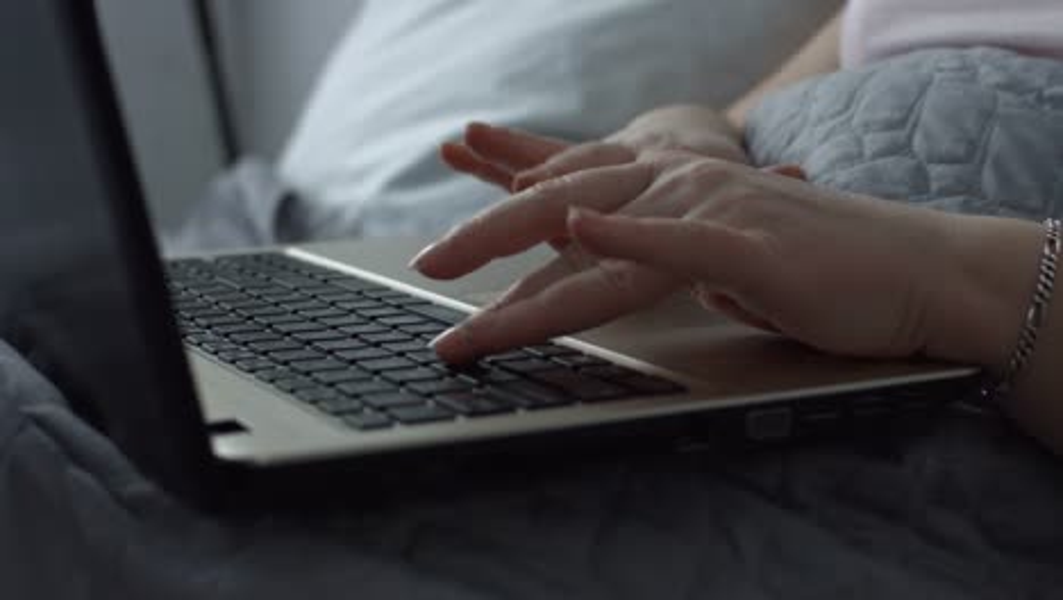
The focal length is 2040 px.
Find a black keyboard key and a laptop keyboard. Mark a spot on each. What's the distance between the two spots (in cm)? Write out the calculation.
Black keyboard key: pixel (580, 385), depth ≈ 62.8 cm
Laptop keyboard: pixel (371, 348), depth ≈ 67.8 cm
Gap across the image ≈ 6.9 cm
Depth gap = 67.8 − 62.8 = 5.0 cm
Straight-line distance = √(gap across the image² + depth gap²) = √(6.9² + 5.0²) = 8.5 cm
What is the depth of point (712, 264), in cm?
64.6
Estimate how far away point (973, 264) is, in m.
0.68
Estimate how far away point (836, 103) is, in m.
0.84
